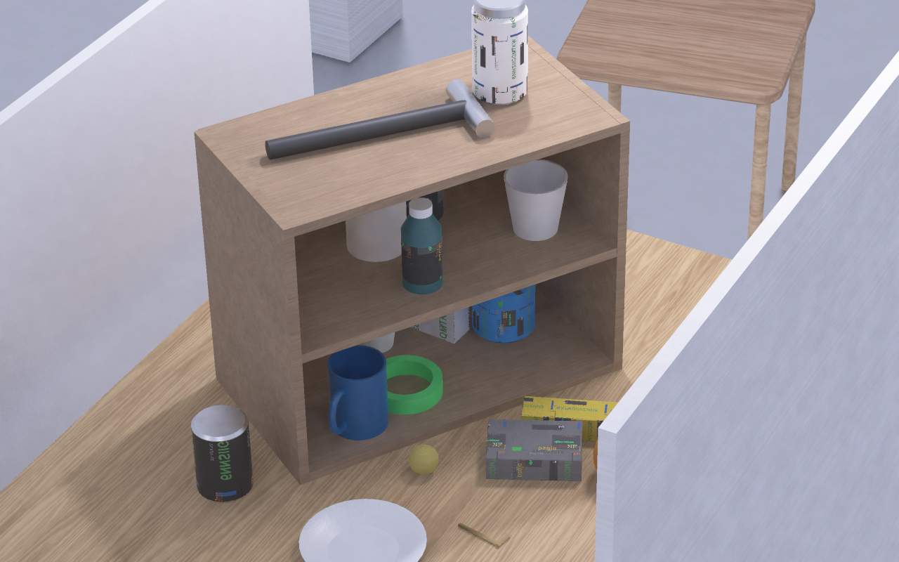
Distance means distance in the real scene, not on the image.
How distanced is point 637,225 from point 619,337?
1.69 metres

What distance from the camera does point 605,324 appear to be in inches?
132.63

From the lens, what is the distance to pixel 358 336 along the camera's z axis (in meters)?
3.12

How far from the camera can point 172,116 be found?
11.516 feet

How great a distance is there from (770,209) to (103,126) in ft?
6.76

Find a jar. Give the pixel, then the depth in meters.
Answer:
(499, 50), 3.147 meters

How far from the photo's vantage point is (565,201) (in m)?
3.37

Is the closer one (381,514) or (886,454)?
(381,514)

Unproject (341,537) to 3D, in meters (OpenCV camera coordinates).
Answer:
(-0.138, 0.327, 3.110)

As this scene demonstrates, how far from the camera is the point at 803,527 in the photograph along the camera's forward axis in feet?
10.38

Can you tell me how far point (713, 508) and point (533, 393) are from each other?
59.1 centimetres

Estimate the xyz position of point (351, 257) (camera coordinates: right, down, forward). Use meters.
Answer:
(-0.131, -0.032, 3.262)

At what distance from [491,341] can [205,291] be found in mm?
534

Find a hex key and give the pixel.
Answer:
(484, 536)

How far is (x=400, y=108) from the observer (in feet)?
10.49

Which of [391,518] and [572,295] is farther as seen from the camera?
[572,295]

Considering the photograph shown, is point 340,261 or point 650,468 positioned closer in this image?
point 650,468

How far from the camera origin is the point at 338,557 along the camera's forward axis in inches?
121.21

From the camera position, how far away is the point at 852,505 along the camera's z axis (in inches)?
132.62
